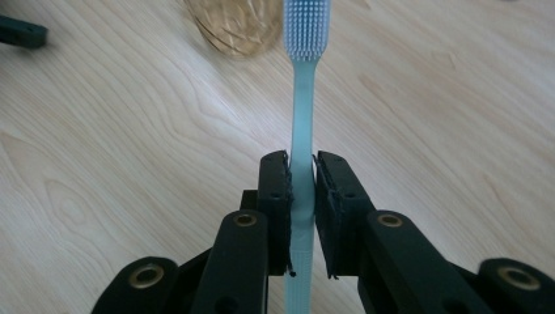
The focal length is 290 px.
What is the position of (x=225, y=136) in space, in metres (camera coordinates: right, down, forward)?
(-0.039, -0.015, 0.217)

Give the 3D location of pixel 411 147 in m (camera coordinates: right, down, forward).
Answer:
(0.101, -0.007, 0.212)

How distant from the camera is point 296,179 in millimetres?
97

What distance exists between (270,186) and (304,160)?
0.062ft

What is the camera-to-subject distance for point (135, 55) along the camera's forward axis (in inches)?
9.24

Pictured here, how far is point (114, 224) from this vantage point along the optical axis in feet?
0.671

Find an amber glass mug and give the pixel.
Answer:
(234, 24)

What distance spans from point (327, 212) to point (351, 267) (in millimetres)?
16

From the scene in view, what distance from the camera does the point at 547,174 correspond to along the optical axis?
205 millimetres

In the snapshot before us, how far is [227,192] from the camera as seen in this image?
0.208 m

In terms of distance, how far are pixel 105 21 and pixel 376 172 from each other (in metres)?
0.257

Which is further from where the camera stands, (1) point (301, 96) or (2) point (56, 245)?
(2) point (56, 245)

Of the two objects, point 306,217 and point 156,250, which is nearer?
point 306,217

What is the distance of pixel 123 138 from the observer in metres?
0.219

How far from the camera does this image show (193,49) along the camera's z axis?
23.5 centimetres

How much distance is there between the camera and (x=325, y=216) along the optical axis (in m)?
0.087

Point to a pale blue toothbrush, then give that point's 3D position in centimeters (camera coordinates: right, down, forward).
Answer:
(303, 98), at (0.9, -1.9, 9.4)

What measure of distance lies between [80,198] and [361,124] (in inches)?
8.56
